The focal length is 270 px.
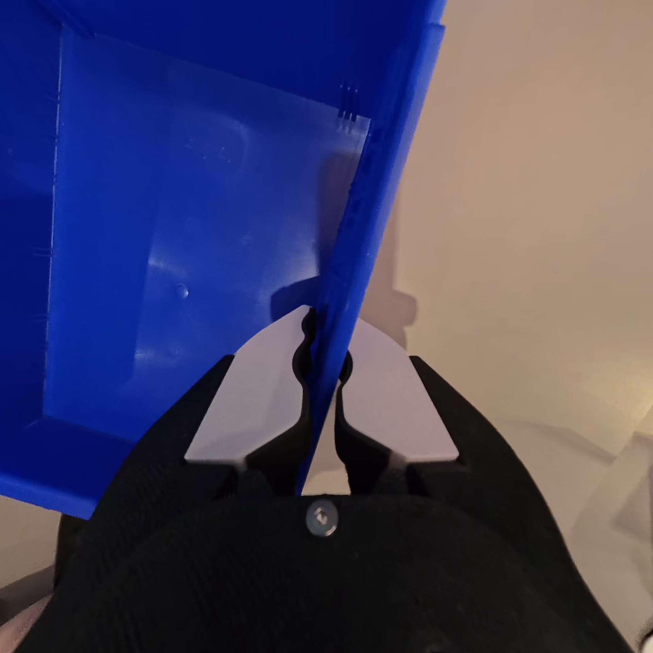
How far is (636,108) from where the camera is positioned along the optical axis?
0.151 meters

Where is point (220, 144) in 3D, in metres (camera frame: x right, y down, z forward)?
(-0.063, -0.109, 0.164)

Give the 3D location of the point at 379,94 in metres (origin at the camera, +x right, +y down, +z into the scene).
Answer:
(0.024, -0.107, 0.127)

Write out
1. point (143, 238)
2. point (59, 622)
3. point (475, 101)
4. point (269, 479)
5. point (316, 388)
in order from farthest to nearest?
point (143, 238)
point (475, 101)
point (316, 388)
point (269, 479)
point (59, 622)

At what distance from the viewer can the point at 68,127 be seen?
6.51 inches

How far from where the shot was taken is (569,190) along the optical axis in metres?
0.161

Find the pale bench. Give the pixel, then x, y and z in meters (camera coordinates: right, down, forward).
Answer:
[530,212], at (0.123, -0.069, 0.165)

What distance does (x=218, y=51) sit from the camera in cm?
14.1

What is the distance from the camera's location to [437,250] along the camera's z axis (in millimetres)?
173

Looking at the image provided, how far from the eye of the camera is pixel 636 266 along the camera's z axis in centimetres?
16.8

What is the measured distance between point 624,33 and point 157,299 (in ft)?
1.009

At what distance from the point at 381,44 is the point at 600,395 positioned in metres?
0.243

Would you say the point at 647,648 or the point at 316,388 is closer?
the point at 316,388

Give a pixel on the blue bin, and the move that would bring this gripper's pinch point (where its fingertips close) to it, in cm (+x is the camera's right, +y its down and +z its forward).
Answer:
(367,226), offset (1.3, -2.2, -6.6)

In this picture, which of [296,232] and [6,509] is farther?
[6,509]

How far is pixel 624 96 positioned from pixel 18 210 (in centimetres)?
34.9

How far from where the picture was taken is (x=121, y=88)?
0.159 meters

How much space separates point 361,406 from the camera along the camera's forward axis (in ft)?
0.254

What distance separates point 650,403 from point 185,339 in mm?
323
